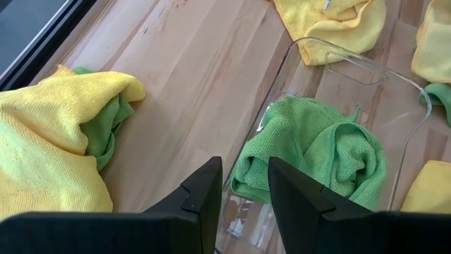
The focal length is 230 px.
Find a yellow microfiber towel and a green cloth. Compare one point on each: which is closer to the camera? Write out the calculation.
Yellow microfiber towel: at (431, 61), depth ≈ 34.9 cm
Green cloth: at (101, 129), depth ≈ 27.2 cm
Compare the depths: 27.2 < 34.9
Closer to the camera: green cloth
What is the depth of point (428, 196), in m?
0.304
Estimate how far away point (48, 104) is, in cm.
22.4
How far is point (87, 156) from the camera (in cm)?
25.7
